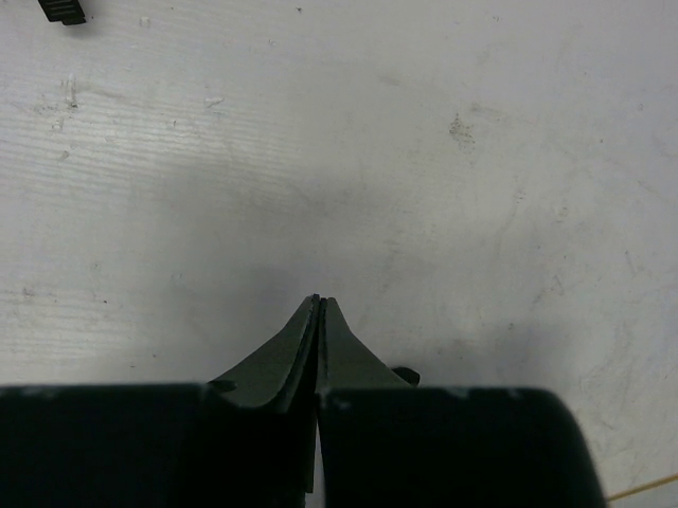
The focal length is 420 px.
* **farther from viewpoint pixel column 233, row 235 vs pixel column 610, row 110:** pixel column 610, row 110
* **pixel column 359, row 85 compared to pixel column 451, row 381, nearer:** pixel column 359, row 85
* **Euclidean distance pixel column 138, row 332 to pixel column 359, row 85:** 17 cm
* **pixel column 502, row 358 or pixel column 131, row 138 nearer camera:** pixel column 131, row 138
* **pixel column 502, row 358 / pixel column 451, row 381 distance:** 4 cm
